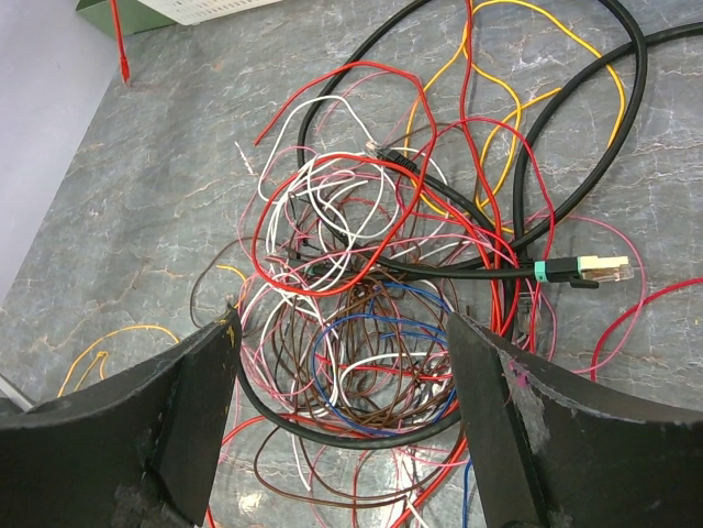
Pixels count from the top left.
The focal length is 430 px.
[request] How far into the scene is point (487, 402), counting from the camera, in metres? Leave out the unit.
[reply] 0.108
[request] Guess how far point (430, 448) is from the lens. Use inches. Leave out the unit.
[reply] 10.0
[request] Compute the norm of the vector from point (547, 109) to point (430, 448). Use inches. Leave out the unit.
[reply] 9.1
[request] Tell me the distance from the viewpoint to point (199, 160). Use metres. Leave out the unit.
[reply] 0.471
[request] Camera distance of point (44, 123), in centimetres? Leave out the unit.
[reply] 66.2
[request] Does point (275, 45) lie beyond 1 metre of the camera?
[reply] No
